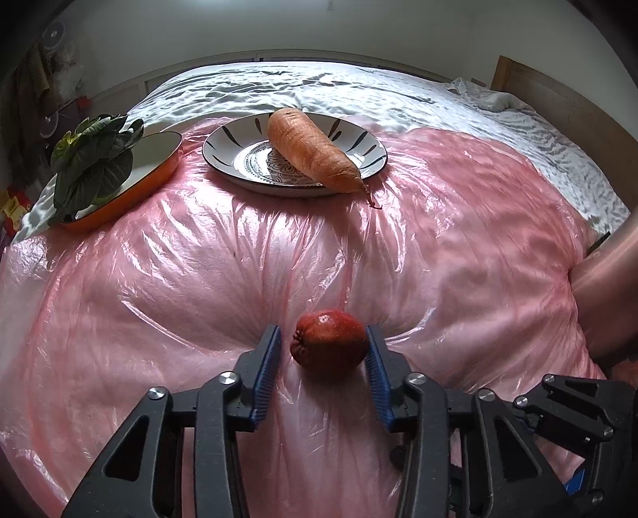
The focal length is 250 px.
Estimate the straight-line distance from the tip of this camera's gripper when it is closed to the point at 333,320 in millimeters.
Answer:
35

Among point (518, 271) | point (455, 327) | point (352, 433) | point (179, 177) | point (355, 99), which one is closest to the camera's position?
point (352, 433)

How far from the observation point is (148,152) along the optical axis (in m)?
0.209

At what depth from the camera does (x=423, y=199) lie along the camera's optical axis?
0.615 feet

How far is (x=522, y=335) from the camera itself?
0.385ft

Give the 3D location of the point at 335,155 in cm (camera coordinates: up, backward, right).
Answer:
(7.8, -15.6, 1.1)

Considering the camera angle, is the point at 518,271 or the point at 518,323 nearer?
the point at 518,323

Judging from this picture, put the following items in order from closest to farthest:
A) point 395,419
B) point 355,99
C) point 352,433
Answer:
point 395,419, point 352,433, point 355,99

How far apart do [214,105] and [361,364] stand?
0.422 m

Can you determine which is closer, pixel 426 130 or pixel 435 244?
pixel 435 244

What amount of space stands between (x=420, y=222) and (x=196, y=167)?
8.05 inches

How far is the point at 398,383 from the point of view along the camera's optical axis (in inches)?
3.03

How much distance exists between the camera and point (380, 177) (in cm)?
20.8

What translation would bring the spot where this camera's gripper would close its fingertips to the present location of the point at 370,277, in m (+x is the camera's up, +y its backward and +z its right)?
(0.029, -0.006, 0.029)

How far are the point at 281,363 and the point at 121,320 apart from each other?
0.087m

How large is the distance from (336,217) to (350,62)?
1813 mm

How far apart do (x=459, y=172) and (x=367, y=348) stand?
241 mm

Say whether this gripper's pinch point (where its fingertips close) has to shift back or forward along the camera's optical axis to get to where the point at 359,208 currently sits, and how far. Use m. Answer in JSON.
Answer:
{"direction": "forward", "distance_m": 0.044}

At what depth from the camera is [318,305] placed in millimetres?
122

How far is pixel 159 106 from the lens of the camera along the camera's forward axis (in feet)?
1.198

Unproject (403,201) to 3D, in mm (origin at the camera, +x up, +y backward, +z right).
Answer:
(54, -185, 68)

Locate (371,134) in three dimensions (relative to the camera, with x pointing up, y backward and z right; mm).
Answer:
(162, -261, 63)

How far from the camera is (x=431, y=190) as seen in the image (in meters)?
0.198

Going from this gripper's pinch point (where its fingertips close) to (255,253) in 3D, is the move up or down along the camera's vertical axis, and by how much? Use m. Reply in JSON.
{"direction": "up", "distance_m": 0.043}

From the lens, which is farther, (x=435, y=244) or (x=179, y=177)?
(x=179, y=177)

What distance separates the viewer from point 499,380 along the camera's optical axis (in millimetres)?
101

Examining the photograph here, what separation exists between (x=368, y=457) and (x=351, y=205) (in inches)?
6.29
